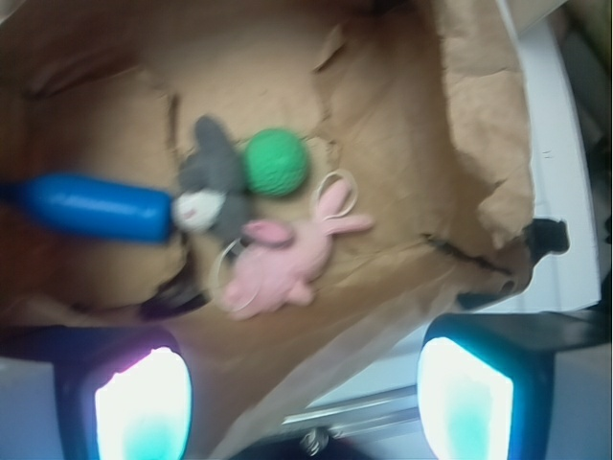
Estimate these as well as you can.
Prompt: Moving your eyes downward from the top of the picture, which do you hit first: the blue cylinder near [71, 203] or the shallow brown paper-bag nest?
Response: the shallow brown paper-bag nest

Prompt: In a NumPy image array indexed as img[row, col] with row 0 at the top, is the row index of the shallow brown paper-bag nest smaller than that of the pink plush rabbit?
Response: yes

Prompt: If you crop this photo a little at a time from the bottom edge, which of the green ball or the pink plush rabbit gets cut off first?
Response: the pink plush rabbit

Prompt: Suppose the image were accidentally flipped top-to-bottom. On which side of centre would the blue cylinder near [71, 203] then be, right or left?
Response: left

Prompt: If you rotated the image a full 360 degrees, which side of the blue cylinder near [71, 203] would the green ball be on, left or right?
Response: right

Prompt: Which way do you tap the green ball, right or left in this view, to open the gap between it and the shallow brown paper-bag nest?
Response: left

